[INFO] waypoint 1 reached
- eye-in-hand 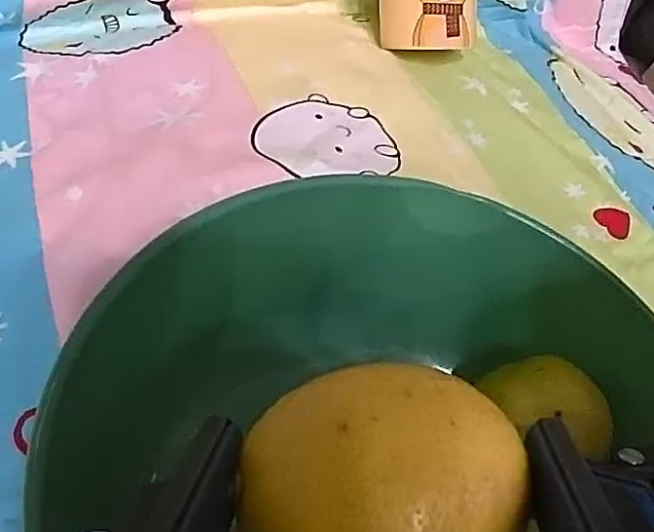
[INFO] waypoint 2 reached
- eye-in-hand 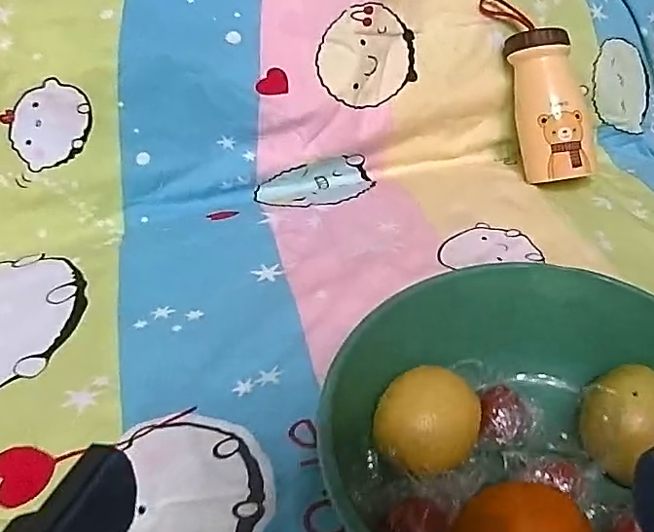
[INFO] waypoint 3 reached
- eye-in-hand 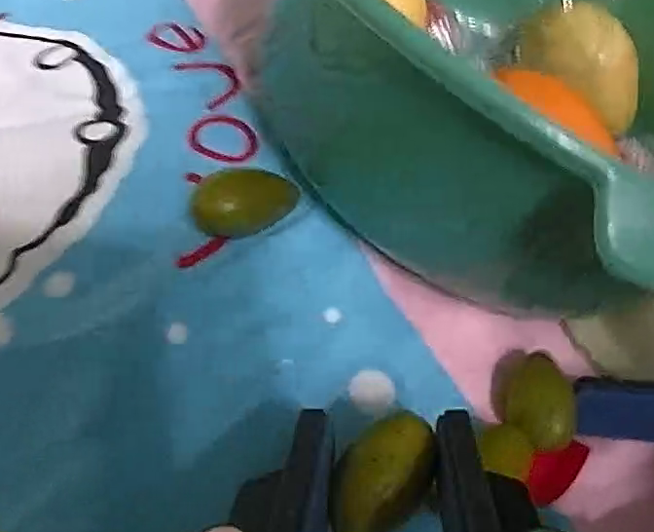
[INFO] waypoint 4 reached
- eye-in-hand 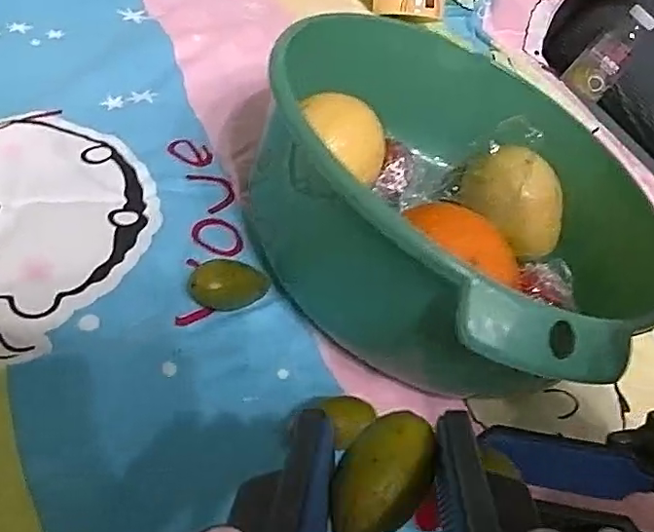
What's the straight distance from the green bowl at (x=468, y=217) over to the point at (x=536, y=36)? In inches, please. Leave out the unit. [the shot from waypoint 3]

5.7

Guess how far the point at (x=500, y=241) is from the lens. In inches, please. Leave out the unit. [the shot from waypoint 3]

5.4

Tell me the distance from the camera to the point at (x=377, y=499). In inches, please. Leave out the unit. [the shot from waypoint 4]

4.2

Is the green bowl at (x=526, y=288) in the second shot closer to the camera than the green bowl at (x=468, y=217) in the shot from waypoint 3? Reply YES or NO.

NO

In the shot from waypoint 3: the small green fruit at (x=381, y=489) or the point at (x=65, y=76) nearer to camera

small green fruit at (x=381, y=489)

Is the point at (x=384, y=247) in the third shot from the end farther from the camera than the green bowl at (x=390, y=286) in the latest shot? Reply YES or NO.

YES

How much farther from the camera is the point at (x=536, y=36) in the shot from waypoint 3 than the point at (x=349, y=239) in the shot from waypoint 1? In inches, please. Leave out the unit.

1.4

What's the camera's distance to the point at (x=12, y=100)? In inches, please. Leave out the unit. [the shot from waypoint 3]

6.4

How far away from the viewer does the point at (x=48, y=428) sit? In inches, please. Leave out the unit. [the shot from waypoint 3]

4.5

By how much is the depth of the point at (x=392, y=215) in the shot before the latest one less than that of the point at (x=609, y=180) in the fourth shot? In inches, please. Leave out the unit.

5.8

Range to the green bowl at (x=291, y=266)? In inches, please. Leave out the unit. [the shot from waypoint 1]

7.7

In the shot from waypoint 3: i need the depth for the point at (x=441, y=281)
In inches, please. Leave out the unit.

6.4

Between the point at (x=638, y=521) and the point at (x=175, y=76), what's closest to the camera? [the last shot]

point at (x=638, y=521)

